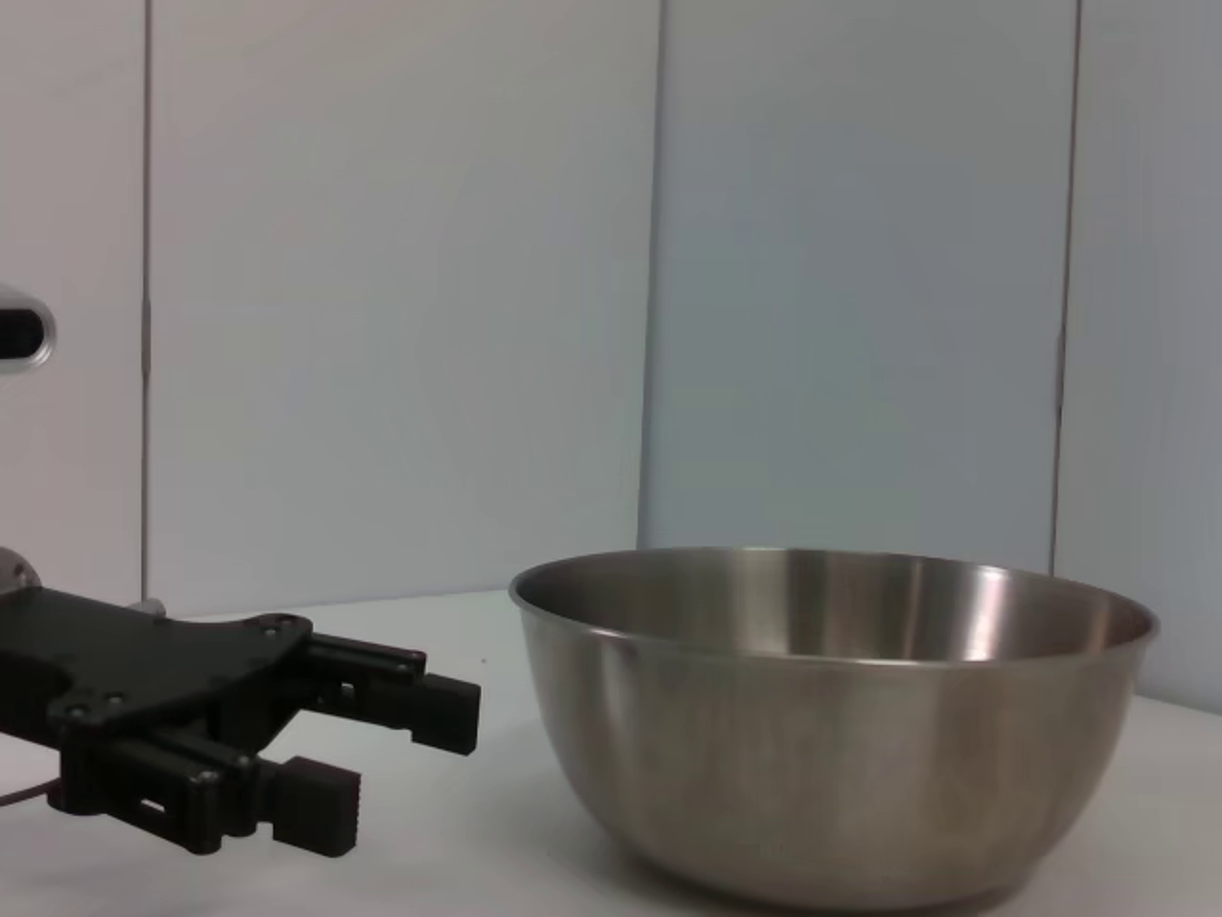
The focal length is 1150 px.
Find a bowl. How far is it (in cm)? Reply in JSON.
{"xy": [833, 730], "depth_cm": 33.5}
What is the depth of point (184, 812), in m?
0.284
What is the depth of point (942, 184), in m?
0.769
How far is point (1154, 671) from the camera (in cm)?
67.8
